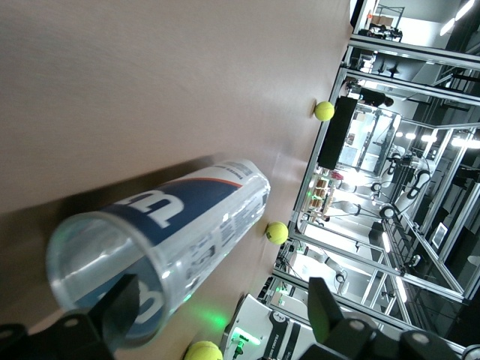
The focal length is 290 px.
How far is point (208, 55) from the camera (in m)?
0.242
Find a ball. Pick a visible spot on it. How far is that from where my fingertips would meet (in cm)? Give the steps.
Where the fingertips would meet: pixel (224, 293), depth ≈ 16.4 cm
Ball: pixel (277, 230), depth ≈ 86.8 cm
Ahead = object depth - fingertip depth = 86.8 - 16.4 = 70.4 cm
Right of the fingertips ≈ 11.6 cm
Down from the fingertips ≈ 7.9 cm
Distance = √(ahead² + right² + down²) = √(70.4² + 11.6² + 7.9²) = 71.8 cm
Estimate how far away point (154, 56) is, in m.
0.182
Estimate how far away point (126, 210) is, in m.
0.158
